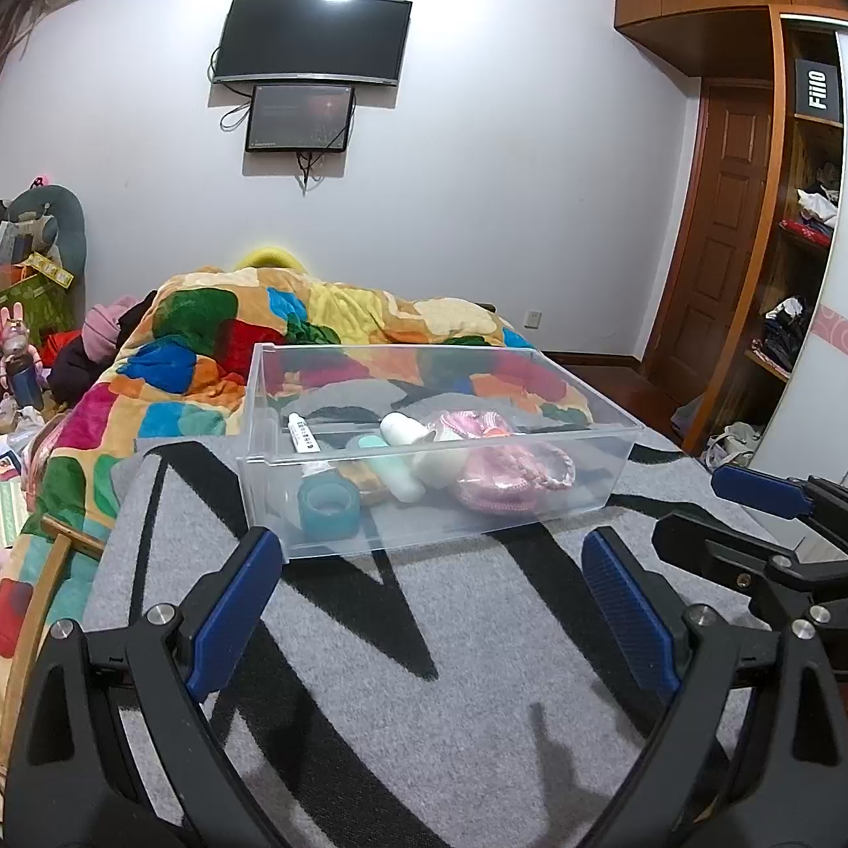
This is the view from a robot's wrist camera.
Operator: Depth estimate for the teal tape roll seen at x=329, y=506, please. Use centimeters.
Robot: About 19.4 centimeters.
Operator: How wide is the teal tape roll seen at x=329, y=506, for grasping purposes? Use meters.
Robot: About 0.032 meters.
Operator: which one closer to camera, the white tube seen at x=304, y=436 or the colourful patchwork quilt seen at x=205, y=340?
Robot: The white tube.
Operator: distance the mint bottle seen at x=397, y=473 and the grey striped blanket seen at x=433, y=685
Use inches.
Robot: About 4.2 inches.
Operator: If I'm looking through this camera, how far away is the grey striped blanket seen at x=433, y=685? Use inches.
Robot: About 6.1 inches.
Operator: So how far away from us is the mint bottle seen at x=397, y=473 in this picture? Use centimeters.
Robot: About 19.8 centimeters.
